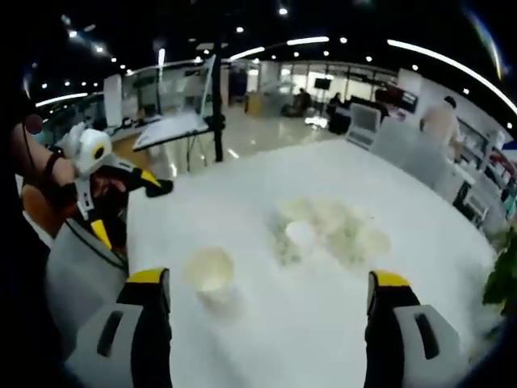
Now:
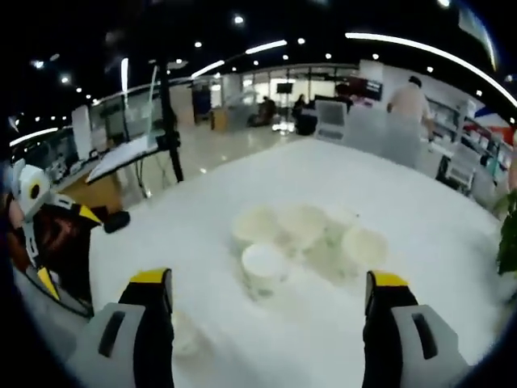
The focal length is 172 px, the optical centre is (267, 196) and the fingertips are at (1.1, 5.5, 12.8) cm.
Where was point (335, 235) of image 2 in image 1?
[352, 228]
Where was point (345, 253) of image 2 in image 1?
[358, 243]
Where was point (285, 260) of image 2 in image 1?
[316, 236]
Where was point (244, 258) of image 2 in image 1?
[288, 230]
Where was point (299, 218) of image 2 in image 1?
[327, 209]
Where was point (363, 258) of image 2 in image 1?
[371, 248]
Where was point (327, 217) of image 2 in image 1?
[349, 213]
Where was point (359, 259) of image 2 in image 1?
[368, 250]
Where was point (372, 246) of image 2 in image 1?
[381, 242]
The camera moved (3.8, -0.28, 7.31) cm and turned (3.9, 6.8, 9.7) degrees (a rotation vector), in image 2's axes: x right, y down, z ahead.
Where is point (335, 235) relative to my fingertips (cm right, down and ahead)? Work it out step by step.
In image 1: (352, 228)
Lens distortion: too large to triangulate
Depth ≈ 23.8 cm
Right of the camera ≈ 10.2 cm
Down from the camera ≈ 5.8 cm
From the fingertips = (right, down, depth) - fingertips = (10.2, 5.8, 23.8) - (1.1, 5.5, 12.8) = (9.1, 0.3, 11.0) cm
Is that point where the fingertips would close? no
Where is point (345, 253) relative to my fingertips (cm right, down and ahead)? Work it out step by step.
In image 1: (358, 243)
Lens distortion: too large to triangulate
Depth ≈ 20.0 cm
Right of the camera ≈ 10.2 cm
Down from the camera ≈ 7.4 cm
From the fingertips = (right, down, depth) - fingertips = (10.2, 7.4, 20.0) - (1.1, 5.5, 12.8) = (9.1, 1.9, 7.2) cm
Is that point where the fingertips would close? no
